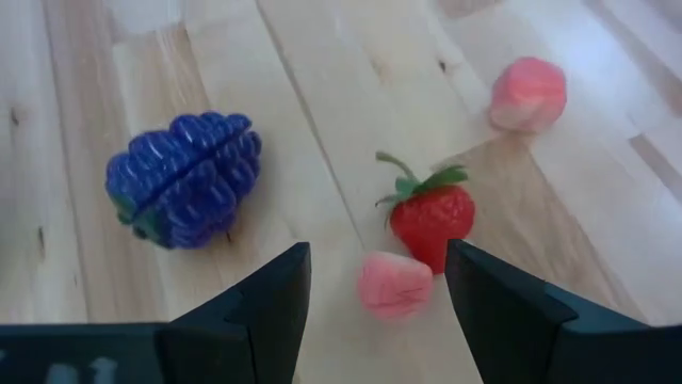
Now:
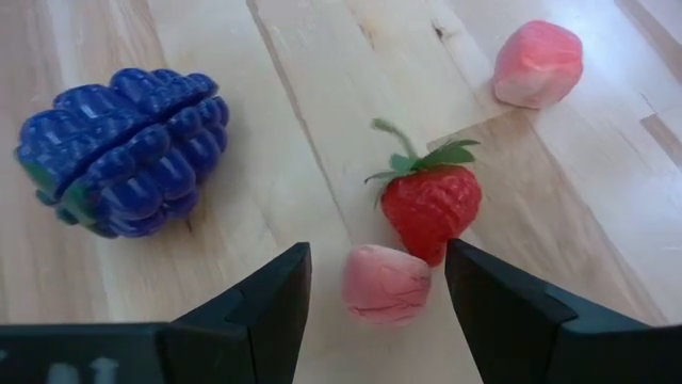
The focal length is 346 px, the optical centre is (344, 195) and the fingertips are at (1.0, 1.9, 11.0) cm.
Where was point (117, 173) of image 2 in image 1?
[179, 200]
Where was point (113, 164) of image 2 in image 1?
[176, 193]
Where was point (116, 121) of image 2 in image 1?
[177, 159]
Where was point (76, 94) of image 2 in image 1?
[146, 139]
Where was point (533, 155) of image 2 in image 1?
[526, 173]
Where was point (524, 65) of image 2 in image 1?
[515, 98]
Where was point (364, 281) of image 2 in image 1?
[374, 285]
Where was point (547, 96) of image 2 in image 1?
[537, 122]
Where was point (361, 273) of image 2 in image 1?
[371, 279]
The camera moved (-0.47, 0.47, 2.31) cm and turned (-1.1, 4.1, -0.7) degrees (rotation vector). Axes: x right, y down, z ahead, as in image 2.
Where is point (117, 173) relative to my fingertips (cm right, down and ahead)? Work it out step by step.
Same point in image 1: (179, 200)
Lens distortion: small
Corrected for the turn = (179, 200) rotated by (1.1, -4.1, 0.7) degrees = (147, 191)
Shift in x = 147 - 117 = 30 px
Pixels from centre = 147 - 344 = -197 px
Depth = (focal length * move right - pixels from centre * move ahead) / shift = (346 * (-0.47) - (-197) * 2.31) / 30 = (-162.62 - (-455.07)) / 30 = 292.45 / 30 = 9.7 cm
Right of the camera = (x - centre x) * depth / focal length = (117 - 344) * 9.7 / 346 = -6.4 cm
Down from the camera = (y - centre y) * depth / focal length = (173 - 195) * 9.7 / 346 = -0.6 cm
From the fingertips = (right, down, depth) - fingertips = (-6.4, -0.6, 9.7) - (1.0, 1.9, 11.0) = (-7.4, -2.5, -1.3) cm
Would the fingertips close on that exact spot? no
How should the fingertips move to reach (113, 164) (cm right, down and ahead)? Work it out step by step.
Same point in image 1: (176, 193)
Lens distortion: small
Corrected for the turn = (176, 193) rotated by (1.1, -4.1, 0.7) degrees = (144, 184)
Shift in x = 144 - 113 = 31 px
Pixels from centre = 144 - 344 = -200 px
Depth = (focal length * move right - pixels from centre * move ahead) / shift = (346 * (-0.47) - (-200) * 2.31) / 31 = (-162.62 - (-462)) / 31 = 299.38 / 31 = 9.7 cm
Right of the camera = (x - centre x) * depth / focal length = (113 - 344) * 9.7 / 346 = -6.5 cm
Down from the camera = (y - centre y) * depth / focal length = (164 - 195) * 9.7 / 346 = -0.9 cm
From the fingertips = (right, down, depth) - fingertips = (-6.5, -0.9, 9.7) - (1.0, 1.9, 11.0) = (-7.5, -2.8, -1.3) cm
Would the fingertips close on that exact spot? no
